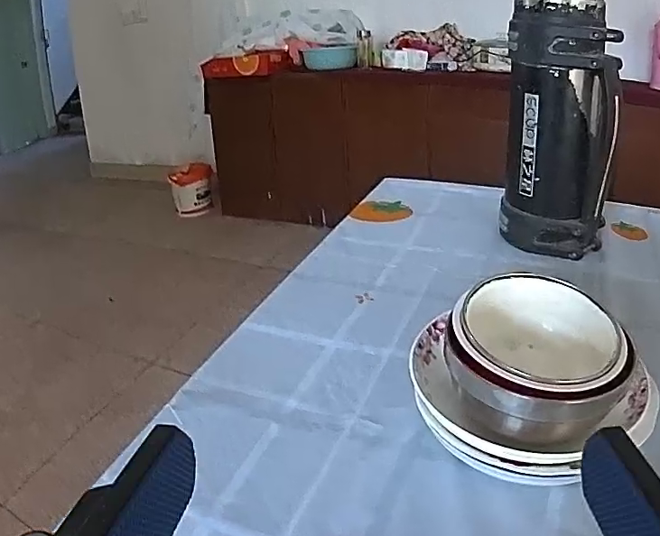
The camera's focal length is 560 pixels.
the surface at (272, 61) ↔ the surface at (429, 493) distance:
2539 mm
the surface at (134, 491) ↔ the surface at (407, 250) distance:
586 mm
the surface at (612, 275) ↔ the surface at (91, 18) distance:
3954 mm
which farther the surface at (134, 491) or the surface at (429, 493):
The surface at (429, 493)
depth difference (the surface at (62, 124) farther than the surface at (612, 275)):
5057 mm
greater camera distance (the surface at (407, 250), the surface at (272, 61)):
The surface at (272, 61)
